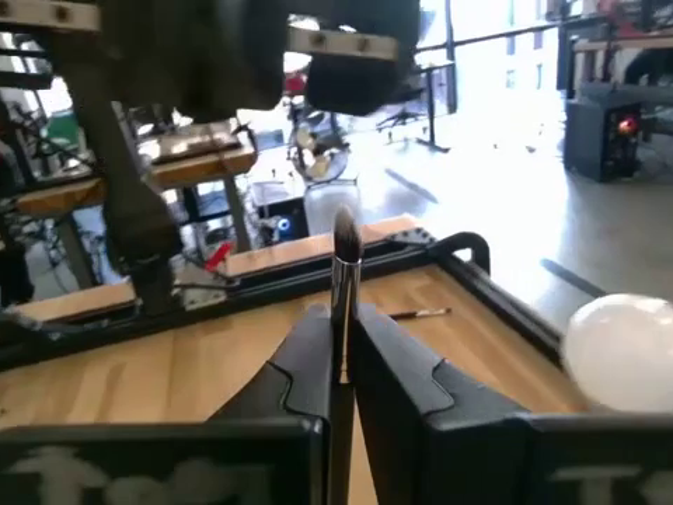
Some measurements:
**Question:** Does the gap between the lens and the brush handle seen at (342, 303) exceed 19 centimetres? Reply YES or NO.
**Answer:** NO

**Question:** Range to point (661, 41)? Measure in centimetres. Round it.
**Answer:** about 277 centimetres

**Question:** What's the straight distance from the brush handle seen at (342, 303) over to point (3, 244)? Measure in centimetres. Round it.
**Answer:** about 181 centimetres

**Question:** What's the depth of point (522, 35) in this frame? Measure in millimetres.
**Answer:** about 4305 millimetres

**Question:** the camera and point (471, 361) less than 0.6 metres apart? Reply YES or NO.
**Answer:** YES

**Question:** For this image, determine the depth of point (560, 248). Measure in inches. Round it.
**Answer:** about 93 inches

